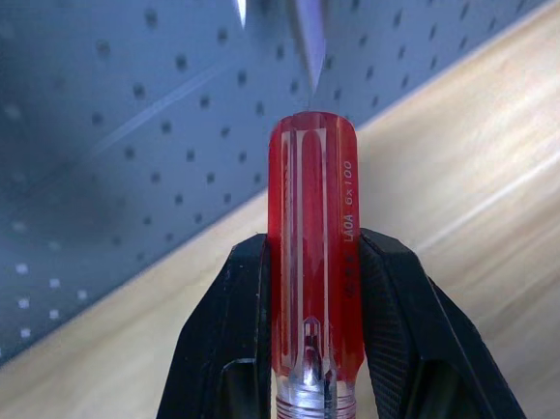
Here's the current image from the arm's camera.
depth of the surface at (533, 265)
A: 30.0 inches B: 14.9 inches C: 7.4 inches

C

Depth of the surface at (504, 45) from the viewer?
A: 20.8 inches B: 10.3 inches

B

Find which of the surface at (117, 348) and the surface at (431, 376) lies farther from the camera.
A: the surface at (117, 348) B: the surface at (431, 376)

A

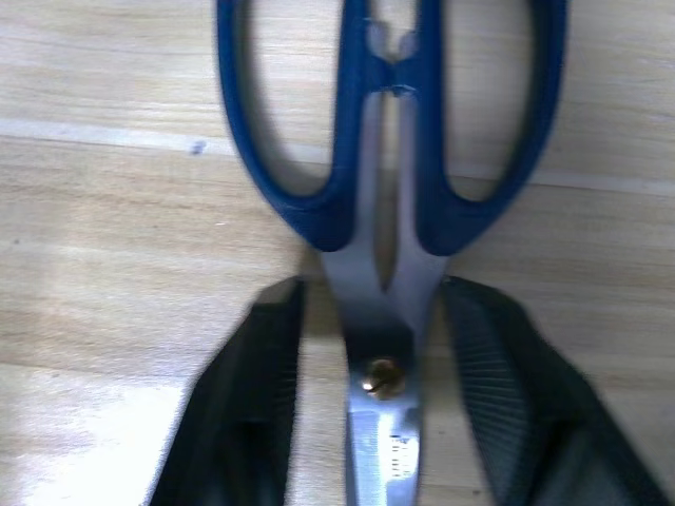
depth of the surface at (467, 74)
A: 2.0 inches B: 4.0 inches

B

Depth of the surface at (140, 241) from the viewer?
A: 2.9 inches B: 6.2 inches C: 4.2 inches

C

